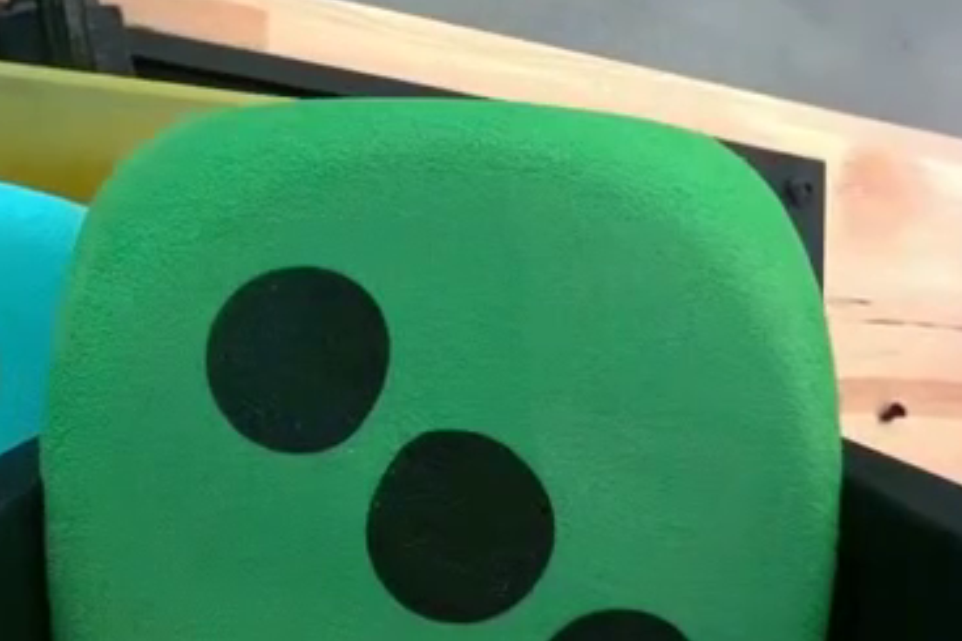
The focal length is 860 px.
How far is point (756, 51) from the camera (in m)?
1.389
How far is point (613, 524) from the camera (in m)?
0.079
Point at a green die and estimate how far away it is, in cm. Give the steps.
Pixel: (440, 435)
Opposite edges: (43, 444), (837, 444)
Apparent span = 837 - 43 = 794 px
True span ~ 7.4 cm
Depth = focal length * true span / apparent span = 860 * 7.4 / 794 = 8.0 cm
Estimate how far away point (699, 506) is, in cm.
7.8
